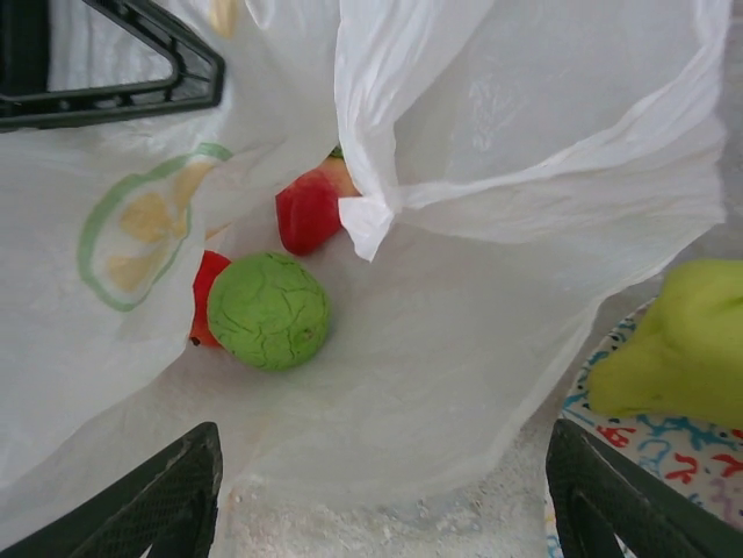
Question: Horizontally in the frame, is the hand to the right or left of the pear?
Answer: left

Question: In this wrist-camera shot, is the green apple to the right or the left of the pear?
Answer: left

